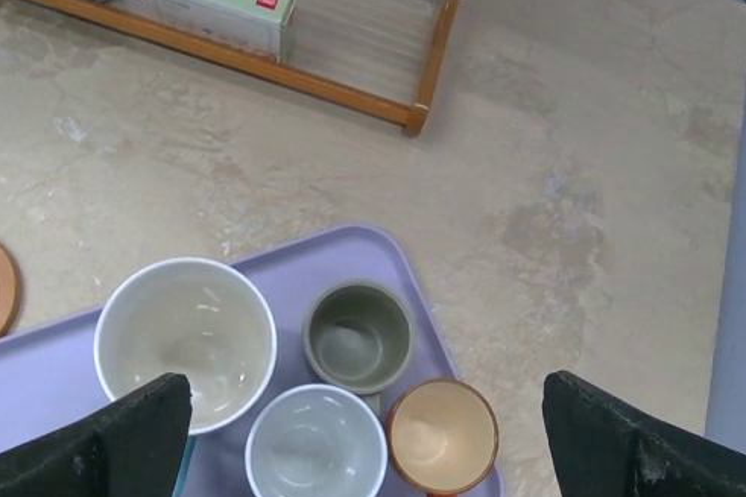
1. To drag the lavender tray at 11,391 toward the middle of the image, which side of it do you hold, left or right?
Right.
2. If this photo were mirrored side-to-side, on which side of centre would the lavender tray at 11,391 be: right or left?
Right.
